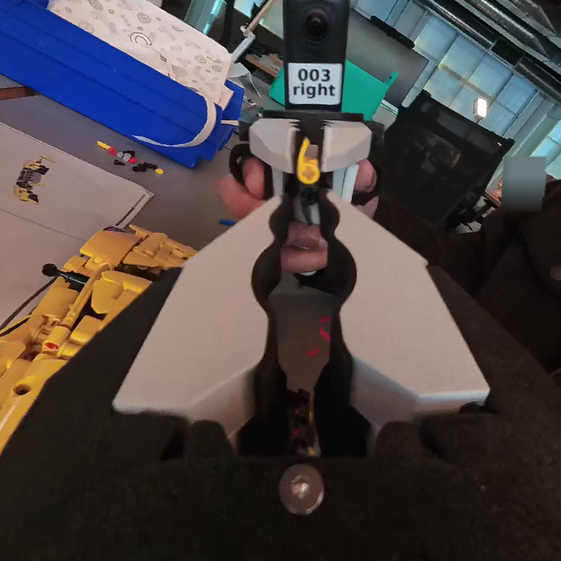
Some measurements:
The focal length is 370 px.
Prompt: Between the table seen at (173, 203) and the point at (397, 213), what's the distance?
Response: Around 25.4 centimeters, point to point.

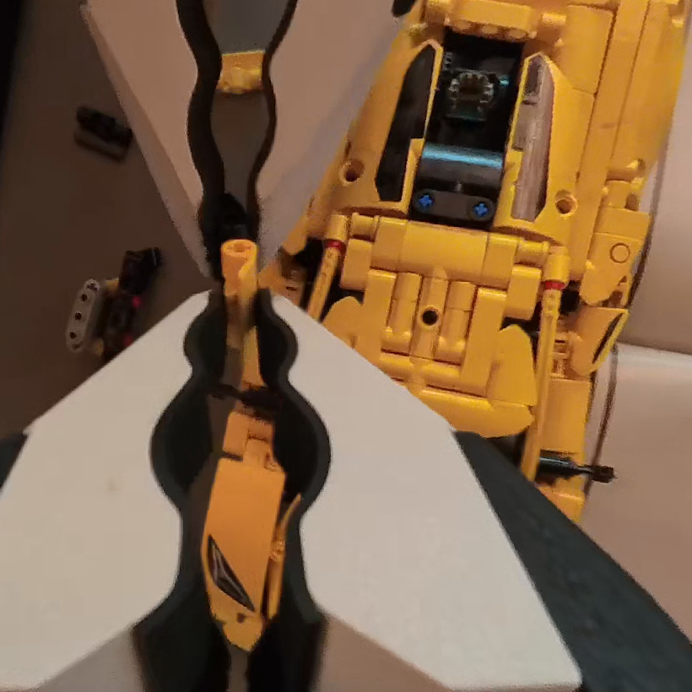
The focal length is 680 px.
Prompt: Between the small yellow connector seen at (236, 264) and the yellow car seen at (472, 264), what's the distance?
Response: Around 8.8 centimeters, point to point.

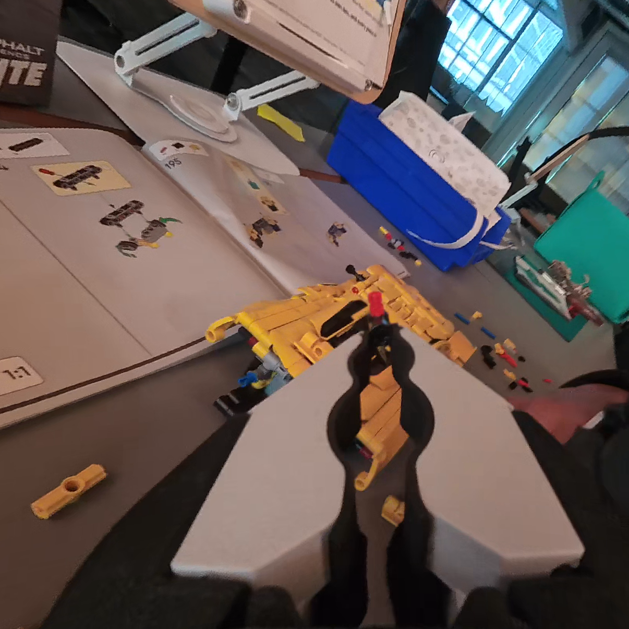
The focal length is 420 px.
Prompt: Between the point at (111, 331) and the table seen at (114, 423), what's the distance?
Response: Around 5.5 centimeters, point to point.

